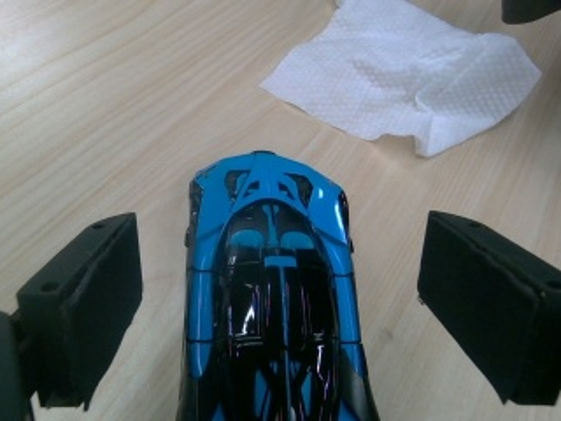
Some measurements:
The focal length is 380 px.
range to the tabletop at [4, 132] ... 171 mm
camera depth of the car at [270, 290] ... 130 mm
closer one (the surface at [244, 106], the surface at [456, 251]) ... the surface at [456, 251]
